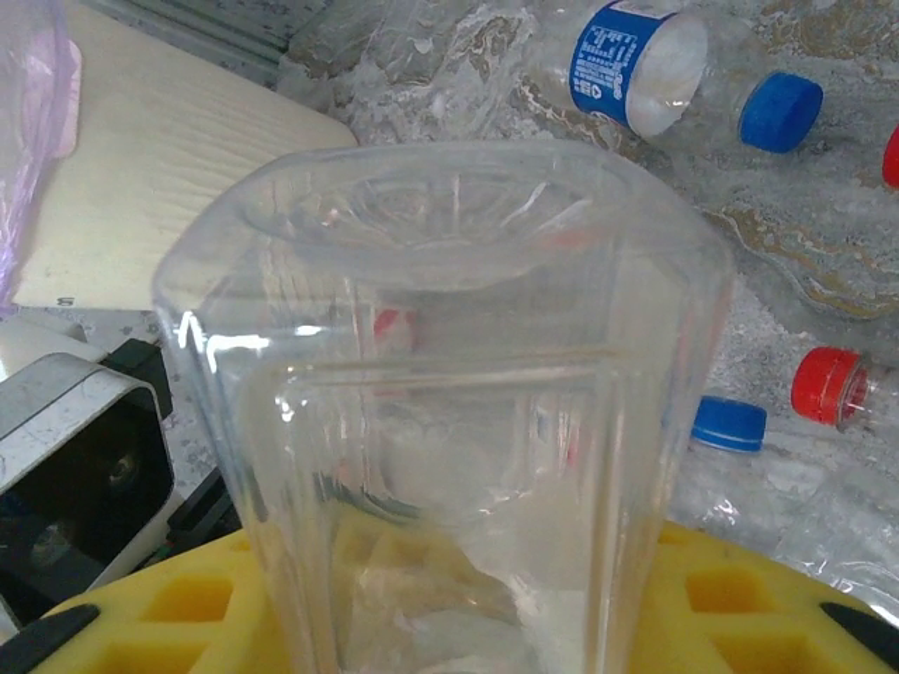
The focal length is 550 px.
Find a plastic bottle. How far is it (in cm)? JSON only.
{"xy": [844, 389], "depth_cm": 20.0}
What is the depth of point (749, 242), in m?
0.27
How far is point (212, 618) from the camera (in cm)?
6.1
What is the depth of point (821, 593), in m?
0.07
